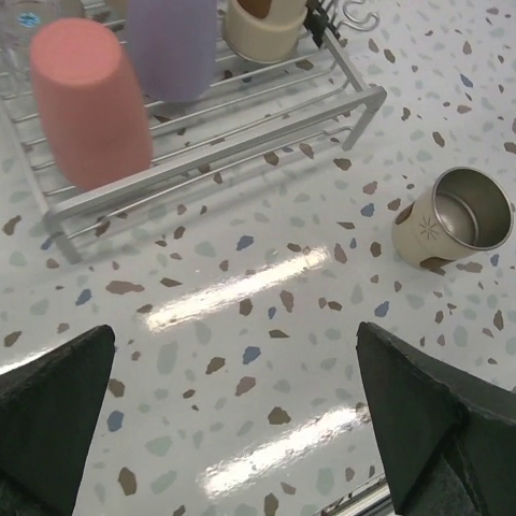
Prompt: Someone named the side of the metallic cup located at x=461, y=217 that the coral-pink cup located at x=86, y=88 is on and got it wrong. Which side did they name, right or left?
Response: right

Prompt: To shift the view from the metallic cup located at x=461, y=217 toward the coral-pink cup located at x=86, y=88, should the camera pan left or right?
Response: left

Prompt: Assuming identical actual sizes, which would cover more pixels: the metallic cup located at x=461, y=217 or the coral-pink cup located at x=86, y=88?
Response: the coral-pink cup

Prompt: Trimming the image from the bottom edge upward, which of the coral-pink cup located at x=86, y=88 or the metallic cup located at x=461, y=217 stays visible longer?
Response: the coral-pink cup

